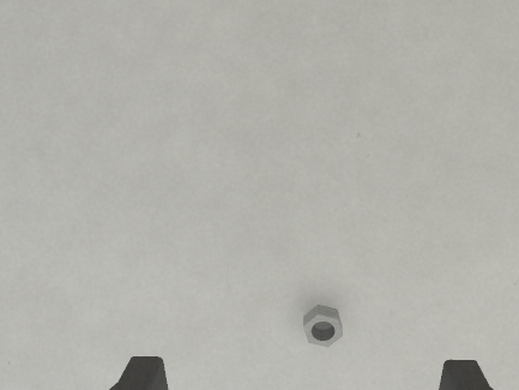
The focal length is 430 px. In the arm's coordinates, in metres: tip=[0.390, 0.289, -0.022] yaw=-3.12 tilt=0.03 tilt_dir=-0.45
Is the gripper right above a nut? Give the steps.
Nut: pixel (319, 334)
Going straight down, the gripper lands at: (306, 295)
Gap right in the picture ~ 0.005 m
Gap up in the picture ~ -0.014 m
Picture right, in the arm's axes = (cos(yaw), sin(yaw)) = (cos(-3.12), sin(-3.12)) = (-1.000, -0.022)
Picture up, in the arm's axes = (-sin(yaw), cos(yaw)) = (0.022, -1.000)
Move = gap right * picture right + gap up * picture up = 0.005 * (-1.000, -0.022) + (-0.014) * (0.022, -1.000) = (-0.005, 0.014) m
Goal = tip + move = (0.390, 0.289) + (-0.005, 0.014) = (0.385, 0.303) m
Length of the move = sqrt((-0.005)**2 + 0.014**2) = 0.015 m
Lined up (within 0.02 m)? 0.015 < 0.02, so yes
